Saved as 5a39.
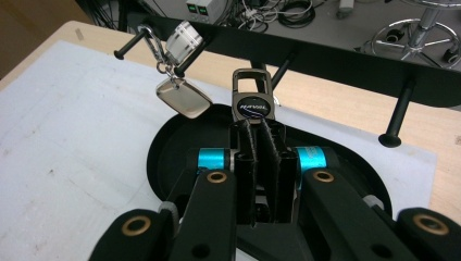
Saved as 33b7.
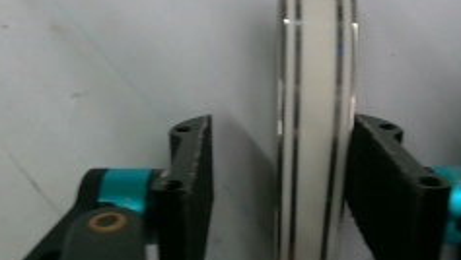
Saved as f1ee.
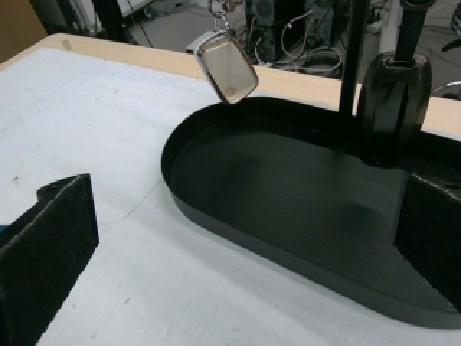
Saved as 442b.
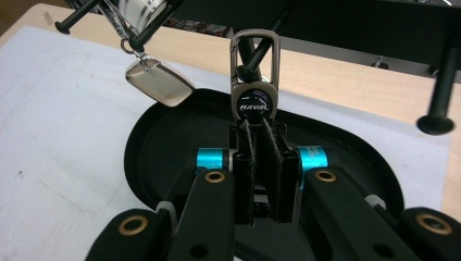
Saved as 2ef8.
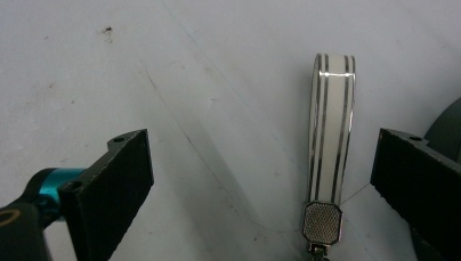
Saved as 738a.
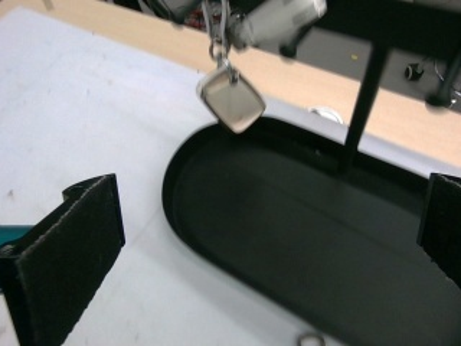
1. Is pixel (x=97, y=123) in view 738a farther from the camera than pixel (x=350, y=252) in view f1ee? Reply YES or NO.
YES.
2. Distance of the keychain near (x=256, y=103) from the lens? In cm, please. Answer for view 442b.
11.8
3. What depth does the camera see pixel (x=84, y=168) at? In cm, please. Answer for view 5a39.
36.9
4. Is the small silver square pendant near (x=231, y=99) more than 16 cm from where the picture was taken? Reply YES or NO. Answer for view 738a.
YES.
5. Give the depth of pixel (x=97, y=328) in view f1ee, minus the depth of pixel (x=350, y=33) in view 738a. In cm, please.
6.8
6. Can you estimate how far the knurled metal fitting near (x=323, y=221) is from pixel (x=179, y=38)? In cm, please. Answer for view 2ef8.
12.6
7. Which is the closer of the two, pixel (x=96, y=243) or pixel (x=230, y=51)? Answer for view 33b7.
pixel (x=96, y=243)
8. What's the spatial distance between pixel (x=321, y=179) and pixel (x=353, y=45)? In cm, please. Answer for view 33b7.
3.2
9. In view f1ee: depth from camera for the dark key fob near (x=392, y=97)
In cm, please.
22.8
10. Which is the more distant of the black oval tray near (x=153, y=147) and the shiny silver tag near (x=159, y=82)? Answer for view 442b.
black oval tray
